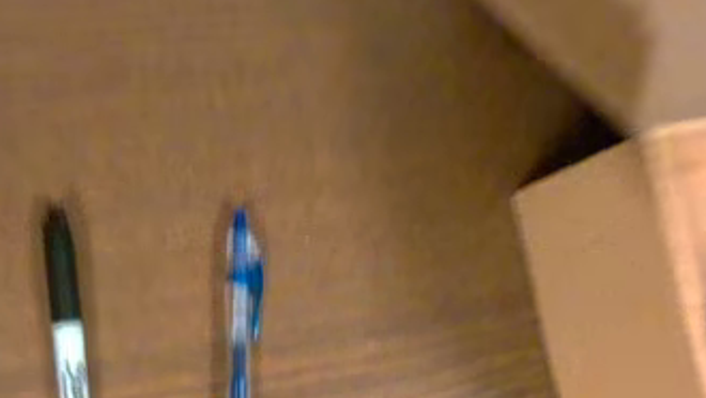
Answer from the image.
<question>Find the blue pen. Give the pixel, then the depth in inches.</question>
<answer>[236, 379], 11.2 in</answer>
<question>Find the white marker. Give the pixel, then the depth in inches.</question>
<answer>[69, 369], 10.5 in</answer>
